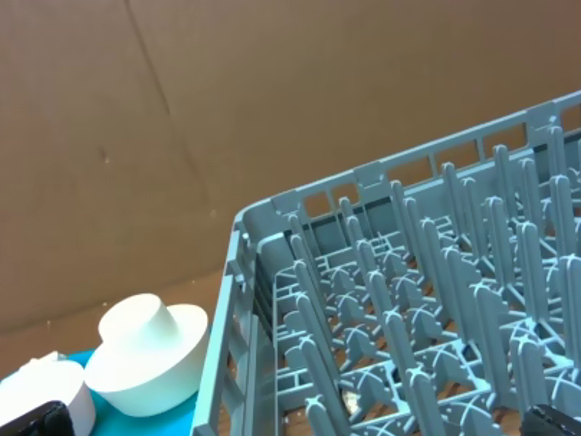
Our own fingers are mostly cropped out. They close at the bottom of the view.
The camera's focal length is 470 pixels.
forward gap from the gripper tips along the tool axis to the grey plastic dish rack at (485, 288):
16.8 cm.
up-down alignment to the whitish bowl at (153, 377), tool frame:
18.1 cm down.
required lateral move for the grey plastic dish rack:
Right.
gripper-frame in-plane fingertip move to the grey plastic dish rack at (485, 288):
11.0 cm to the right and 5.8 cm down.
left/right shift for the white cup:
14.1 cm to the left.
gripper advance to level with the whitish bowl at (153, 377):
23.8 cm.
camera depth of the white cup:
40.5 cm.
